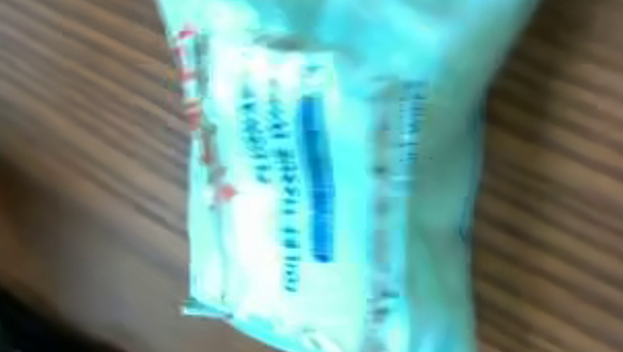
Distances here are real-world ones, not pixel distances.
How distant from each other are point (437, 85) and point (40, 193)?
189 mm

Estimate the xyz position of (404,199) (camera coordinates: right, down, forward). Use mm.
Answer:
(16, 4, 118)

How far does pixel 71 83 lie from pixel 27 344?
0.515 feet

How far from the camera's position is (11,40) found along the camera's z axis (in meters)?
0.208

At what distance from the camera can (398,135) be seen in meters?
0.111

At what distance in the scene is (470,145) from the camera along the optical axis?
0.124 metres

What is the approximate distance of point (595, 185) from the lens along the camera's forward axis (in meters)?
0.137

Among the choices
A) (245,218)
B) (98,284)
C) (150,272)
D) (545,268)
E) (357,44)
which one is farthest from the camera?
(98,284)

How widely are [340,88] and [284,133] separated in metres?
0.014

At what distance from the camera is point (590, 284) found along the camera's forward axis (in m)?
0.152

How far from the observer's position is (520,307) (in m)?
0.167

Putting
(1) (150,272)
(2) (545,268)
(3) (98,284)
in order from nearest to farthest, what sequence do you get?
(2) (545,268), (1) (150,272), (3) (98,284)

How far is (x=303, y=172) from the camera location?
118mm

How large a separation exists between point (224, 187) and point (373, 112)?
3.5cm

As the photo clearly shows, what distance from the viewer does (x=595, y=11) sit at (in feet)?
0.383

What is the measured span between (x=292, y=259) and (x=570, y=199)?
0.061 m

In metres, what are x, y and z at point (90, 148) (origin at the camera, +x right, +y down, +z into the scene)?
(-0.072, -0.009, 0.219)

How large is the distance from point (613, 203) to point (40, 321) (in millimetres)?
267

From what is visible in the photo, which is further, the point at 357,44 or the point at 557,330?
the point at 557,330

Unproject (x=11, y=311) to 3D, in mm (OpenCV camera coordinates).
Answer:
(-138, 62, 321)

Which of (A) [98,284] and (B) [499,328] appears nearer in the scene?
(B) [499,328]

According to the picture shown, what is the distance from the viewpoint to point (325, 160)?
116 millimetres

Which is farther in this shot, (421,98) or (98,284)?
(98,284)
